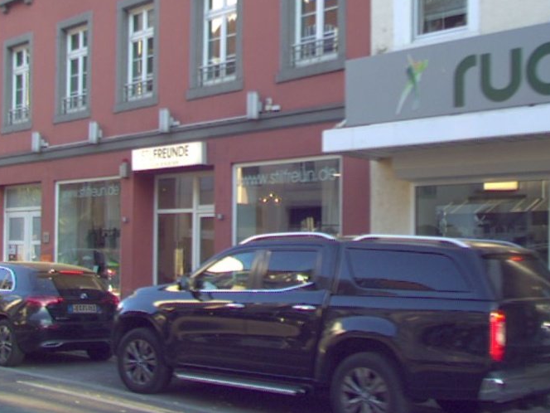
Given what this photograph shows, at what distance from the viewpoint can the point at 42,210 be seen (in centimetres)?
1860

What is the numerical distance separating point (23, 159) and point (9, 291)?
8.32 meters

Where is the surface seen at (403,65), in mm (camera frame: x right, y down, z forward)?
(1625, -1734, 10568)

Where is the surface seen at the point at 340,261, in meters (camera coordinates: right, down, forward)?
(0.61, 0.50, 7.72)

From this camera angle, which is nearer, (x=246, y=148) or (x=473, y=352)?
(x=473, y=352)

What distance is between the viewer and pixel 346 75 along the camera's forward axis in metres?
12.8

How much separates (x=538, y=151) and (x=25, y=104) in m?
13.5

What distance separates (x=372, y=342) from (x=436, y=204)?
5102 millimetres

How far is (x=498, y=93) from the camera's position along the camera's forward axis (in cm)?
964

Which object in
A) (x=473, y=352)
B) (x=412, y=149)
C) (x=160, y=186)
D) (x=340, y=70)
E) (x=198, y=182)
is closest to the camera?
(x=473, y=352)

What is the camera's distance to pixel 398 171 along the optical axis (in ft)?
39.5

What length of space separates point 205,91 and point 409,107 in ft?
17.6

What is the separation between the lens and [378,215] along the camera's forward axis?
1224 centimetres

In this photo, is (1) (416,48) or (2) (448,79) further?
(1) (416,48)

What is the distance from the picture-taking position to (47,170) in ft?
61.1

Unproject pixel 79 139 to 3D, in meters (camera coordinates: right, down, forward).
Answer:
(-4.21, -1.40, 17.71)

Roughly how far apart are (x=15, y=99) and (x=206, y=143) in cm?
753

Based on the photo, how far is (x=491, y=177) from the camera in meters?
11.0

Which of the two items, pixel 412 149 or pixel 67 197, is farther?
pixel 67 197

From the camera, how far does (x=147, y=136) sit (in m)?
15.9

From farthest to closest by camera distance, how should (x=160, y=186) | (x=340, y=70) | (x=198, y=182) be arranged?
(x=198, y=182)
(x=160, y=186)
(x=340, y=70)

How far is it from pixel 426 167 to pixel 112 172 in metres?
7.80

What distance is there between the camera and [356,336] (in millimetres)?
7255
